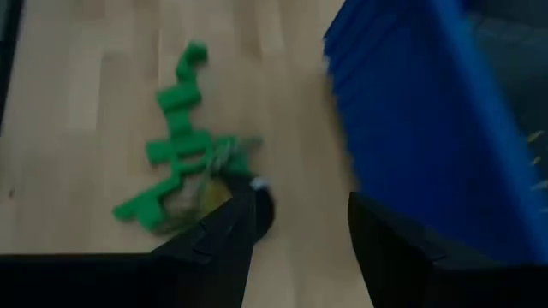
Question: For alignment with the green blocks @ (x=172, y=158), what lateral step should the arm take?
a: right 16 cm
b: left 16 cm
Answer: b

Question: How far forward, along the gripper's axis, is the green blocks @ (x=172, y=158) from the tips of the jaws?
a: 7 cm
b: 14 cm
c: 27 cm
d: 4 cm
Answer: c

